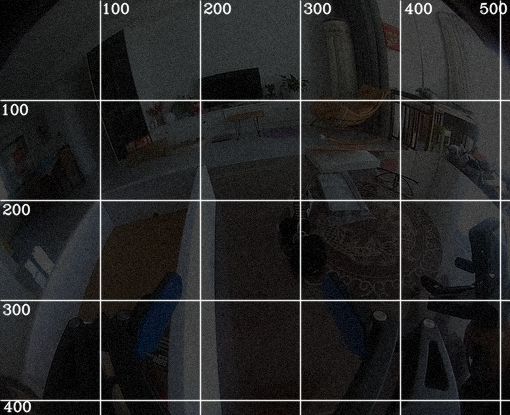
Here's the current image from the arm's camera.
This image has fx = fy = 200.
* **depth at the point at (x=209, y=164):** 2.02 m
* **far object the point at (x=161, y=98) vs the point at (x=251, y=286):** the point at (x=161, y=98)
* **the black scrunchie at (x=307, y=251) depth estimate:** 0.27 m
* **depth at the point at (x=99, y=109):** 2.22 m
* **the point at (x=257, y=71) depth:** 2.23 m
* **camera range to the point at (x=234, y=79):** 2.29 m
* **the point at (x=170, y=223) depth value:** 0.43 m
